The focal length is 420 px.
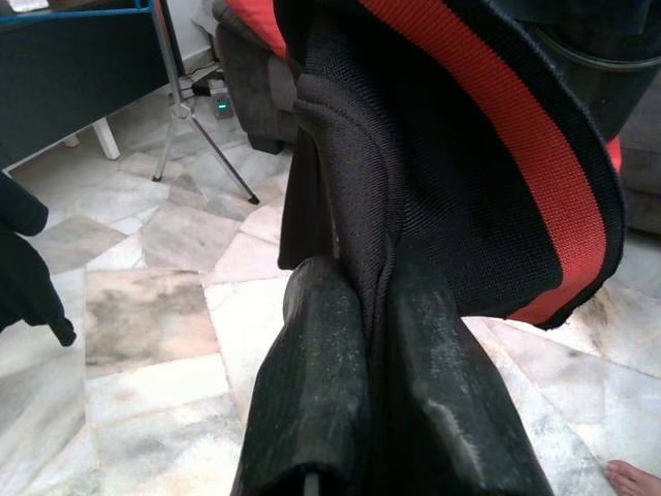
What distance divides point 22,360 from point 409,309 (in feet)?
3.893

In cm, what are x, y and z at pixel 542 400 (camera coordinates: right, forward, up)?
(46.5, 91.8, -34.5)

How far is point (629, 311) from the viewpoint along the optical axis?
1.100 meters

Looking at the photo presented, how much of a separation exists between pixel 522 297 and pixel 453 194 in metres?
0.030

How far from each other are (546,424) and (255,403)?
1011 millimetres

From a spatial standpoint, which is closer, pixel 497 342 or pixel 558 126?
pixel 558 126

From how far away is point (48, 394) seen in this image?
901 millimetres

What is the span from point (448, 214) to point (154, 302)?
43.43 inches

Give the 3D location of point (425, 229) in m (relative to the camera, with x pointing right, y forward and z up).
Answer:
(0.022, 0.101, 0.004)

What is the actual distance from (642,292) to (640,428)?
42.4cm

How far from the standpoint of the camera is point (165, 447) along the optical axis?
2.688ft

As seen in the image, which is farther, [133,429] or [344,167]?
[133,429]

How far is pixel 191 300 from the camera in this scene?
3.543ft

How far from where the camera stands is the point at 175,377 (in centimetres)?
92.5

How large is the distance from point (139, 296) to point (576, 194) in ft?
3.804

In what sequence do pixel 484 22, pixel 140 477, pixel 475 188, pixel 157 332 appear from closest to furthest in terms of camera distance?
pixel 484 22 → pixel 475 188 → pixel 140 477 → pixel 157 332

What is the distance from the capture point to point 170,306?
3.501 feet

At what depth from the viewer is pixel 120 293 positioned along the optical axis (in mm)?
1098

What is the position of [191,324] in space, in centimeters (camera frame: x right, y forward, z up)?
(-34.9, 102.5, -19.7)

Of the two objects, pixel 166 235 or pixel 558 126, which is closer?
pixel 558 126

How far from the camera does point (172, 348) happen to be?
3.209 feet

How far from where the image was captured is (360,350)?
0.061m

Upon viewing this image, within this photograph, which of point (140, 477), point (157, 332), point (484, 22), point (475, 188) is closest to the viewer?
point (484, 22)
